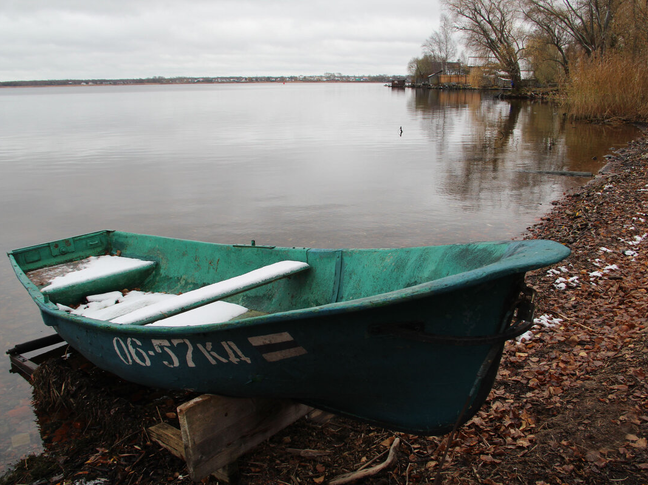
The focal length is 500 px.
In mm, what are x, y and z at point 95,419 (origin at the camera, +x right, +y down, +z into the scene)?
(-1831, 1422, 4052)

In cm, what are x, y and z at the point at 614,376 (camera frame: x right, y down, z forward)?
(206, 95, 356)

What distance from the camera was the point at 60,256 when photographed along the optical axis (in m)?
5.92

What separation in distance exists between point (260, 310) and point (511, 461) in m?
2.58

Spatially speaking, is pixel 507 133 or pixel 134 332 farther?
pixel 507 133

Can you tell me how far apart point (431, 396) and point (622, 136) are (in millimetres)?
20961

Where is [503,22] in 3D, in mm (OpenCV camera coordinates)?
(16969, -20767, 47442)

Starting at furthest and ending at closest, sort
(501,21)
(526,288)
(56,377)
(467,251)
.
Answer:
(501,21), (56,377), (467,251), (526,288)

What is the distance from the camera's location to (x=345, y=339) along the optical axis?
2.74m

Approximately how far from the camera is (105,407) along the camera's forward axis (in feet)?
13.2

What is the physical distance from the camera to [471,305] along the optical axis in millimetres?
2620

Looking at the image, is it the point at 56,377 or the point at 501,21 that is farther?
the point at 501,21

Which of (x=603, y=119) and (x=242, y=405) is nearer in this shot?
(x=242, y=405)

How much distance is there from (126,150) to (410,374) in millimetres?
20990

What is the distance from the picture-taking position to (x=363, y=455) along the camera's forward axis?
3314mm

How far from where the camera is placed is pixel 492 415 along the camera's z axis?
3.50 metres

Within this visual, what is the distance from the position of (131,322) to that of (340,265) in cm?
169

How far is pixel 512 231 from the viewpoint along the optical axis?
9032mm

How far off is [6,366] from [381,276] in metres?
4.06

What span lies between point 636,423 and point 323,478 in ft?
6.30

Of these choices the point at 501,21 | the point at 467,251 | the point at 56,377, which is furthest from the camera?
the point at 501,21

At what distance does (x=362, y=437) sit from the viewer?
11.4ft

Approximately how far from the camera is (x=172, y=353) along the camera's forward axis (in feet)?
10.6
